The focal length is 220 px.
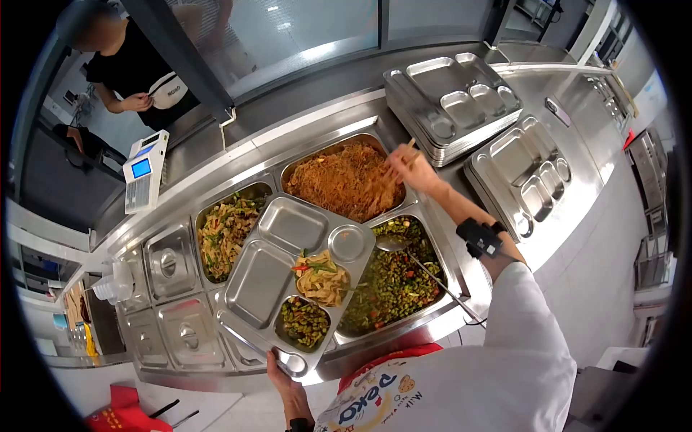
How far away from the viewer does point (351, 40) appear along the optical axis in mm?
970

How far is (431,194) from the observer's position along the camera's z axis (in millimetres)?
400

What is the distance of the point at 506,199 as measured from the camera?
1.477ft

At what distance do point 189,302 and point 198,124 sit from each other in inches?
23.16

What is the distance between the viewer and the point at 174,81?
59.4 centimetres

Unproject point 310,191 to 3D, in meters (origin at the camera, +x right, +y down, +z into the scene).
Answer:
(-0.091, -0.031, 0.586)

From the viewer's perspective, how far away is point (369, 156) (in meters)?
0.650

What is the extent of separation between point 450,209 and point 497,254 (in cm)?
12.7

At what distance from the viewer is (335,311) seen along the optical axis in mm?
403

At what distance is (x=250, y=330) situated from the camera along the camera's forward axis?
0.405 meters

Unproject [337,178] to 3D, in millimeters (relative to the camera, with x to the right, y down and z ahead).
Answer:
(-19, -66, 588)

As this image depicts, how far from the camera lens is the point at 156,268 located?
1.965 ft

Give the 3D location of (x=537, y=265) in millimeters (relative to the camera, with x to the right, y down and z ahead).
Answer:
(582, 186, 457)

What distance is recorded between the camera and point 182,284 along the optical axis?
1.867 ft

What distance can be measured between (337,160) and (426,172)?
301 millimetres

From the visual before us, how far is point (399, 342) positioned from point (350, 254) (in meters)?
0.268

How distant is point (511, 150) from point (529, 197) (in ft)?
0.469

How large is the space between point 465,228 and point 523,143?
0.454 meters
